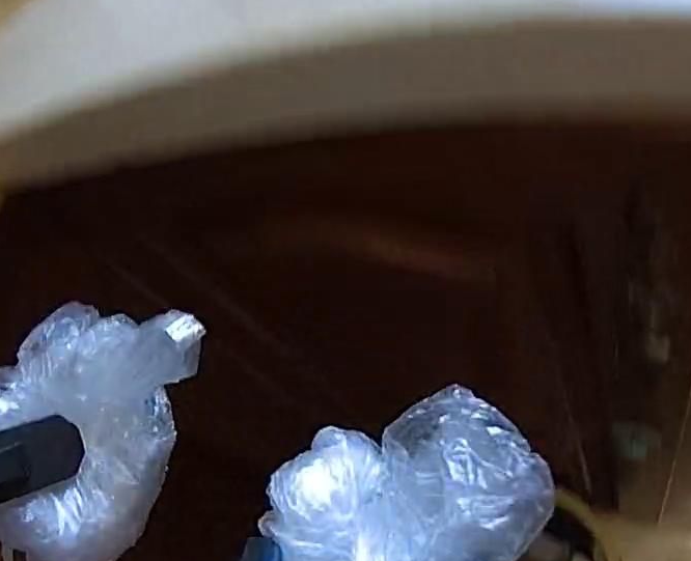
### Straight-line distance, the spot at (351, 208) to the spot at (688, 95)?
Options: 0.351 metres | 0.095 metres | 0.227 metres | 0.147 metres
0.147 metres

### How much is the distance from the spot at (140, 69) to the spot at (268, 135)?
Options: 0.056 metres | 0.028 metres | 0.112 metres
0.056 metres

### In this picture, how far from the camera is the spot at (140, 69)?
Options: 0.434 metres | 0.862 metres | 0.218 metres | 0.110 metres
0.218 metres

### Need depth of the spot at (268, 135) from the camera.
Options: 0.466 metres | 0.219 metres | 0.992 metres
0.219 metres

